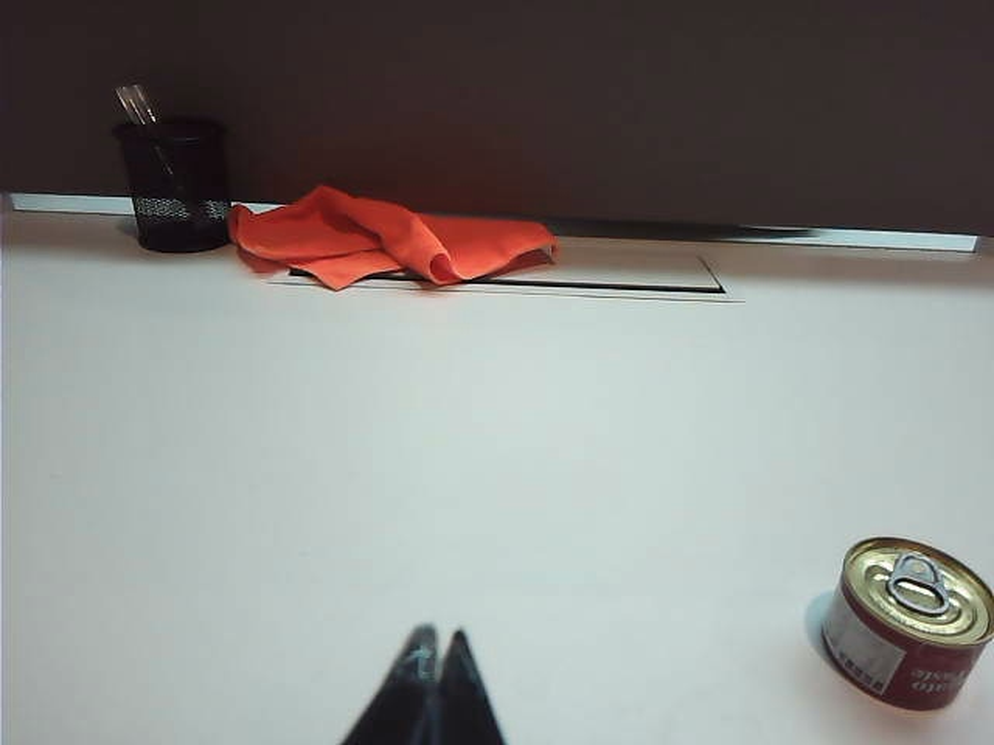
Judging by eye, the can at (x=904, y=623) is 25.1 cm from the camera.
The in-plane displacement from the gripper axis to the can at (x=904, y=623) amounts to 14.8 cm to the right and 12.0 cm down.
